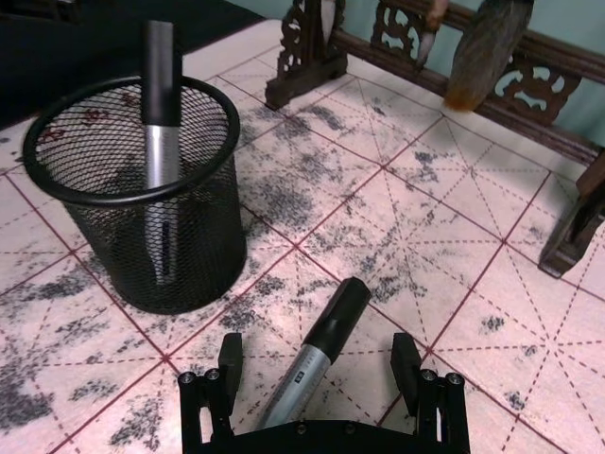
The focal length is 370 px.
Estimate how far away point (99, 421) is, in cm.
17.1
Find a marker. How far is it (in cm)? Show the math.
Position in the image: (324, 342)
Edge pixels: (300, 349), (329, 366)
Span in the image = √((329 − 300)² + (366 − 349)²) = 34 px
Real span ≈ 1.6 cm
Depth = focal length × real span / span in the image = 370 × 1.6 / 34 = 17.4 cm
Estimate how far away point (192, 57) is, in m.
0.384
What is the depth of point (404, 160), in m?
0.294
